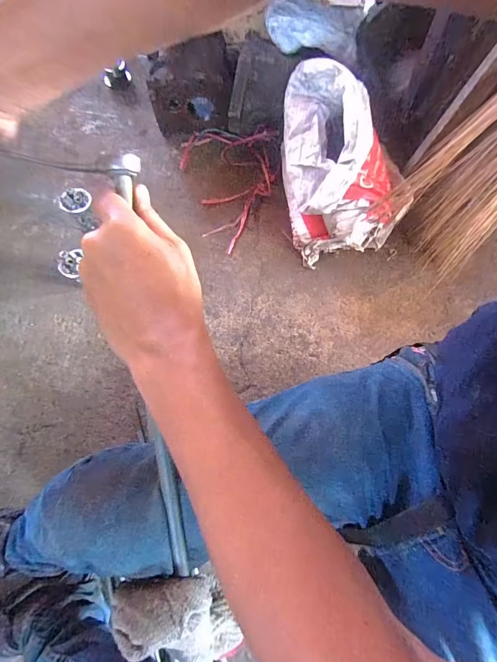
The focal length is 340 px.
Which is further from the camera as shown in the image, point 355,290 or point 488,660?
point 355,290

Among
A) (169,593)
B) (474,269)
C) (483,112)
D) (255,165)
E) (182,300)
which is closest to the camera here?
(182,300)

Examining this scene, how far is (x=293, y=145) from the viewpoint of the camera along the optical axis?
31.40 inches

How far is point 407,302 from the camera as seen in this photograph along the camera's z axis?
2.688 feet

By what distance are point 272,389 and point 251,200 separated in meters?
0.511

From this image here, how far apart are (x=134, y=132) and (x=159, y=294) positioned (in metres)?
1.069

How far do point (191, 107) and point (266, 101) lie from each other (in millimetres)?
219

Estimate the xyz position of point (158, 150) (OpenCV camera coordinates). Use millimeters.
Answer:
(-268, -535, 1020)

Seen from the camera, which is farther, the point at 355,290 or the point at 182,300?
the point at 355,290

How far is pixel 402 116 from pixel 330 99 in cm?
26.5

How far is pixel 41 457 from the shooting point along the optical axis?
70.7 cm

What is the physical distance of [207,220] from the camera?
923 millimetres

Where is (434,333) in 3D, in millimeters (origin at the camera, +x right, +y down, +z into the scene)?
(426, 6, 789)

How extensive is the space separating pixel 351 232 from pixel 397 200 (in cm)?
11.6

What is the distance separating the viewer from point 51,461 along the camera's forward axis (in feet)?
2.310

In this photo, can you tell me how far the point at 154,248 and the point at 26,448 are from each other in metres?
0.703

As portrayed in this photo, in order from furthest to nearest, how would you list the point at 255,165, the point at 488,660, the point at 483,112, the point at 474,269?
1. the point at 255,165
2. the point at 474,269
3. the point at 483,112
4. the point at 488,660

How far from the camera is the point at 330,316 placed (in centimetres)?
80.9

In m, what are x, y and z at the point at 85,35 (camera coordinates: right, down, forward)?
(-0.113, -0.206, 0.239)

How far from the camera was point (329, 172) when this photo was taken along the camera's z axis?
2.449 ft

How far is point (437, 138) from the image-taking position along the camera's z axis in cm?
78.0

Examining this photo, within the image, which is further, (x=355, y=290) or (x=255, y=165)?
(x=255, y=165)

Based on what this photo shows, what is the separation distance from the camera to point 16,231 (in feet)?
2.928
